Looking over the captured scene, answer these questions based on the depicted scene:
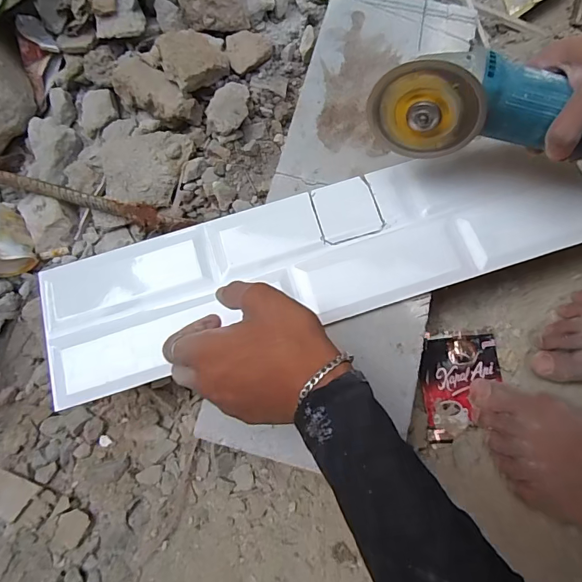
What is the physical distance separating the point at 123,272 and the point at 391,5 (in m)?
0.497

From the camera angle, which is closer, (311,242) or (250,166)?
(311,242)

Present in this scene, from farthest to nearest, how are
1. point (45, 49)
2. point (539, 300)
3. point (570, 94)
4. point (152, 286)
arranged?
point (45, 49)
point (539, 300)
point (152, 286)
point (570, 94)

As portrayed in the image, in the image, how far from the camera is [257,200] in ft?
1.747

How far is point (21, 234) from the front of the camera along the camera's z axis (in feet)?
1.757

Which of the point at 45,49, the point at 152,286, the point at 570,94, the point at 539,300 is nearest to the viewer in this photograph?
the point at 570,94

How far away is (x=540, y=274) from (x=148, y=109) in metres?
0.544

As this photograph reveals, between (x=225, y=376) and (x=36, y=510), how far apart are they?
1.094ft

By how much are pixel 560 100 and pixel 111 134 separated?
521mm

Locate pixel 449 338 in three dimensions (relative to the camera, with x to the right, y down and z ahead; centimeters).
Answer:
(18.4, 5.2, 48.1)

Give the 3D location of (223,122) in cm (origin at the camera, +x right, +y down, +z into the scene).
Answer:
(-8.4, -21.5, 51.0)

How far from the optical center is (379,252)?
1.444 ft

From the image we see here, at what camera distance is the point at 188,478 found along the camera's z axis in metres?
0.470

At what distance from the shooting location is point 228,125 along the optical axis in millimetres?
512

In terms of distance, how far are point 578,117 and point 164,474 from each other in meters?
0.525

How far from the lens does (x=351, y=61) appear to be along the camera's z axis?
517mm

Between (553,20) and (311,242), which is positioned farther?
(553,20)

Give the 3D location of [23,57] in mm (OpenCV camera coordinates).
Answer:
(-377, -334, 573)

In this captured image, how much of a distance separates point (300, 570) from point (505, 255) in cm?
37.8

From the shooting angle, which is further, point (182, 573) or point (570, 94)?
point (182, 573)

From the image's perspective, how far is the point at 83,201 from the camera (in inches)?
20.52

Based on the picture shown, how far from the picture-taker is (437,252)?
436mm

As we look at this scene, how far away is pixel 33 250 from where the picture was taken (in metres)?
0.530
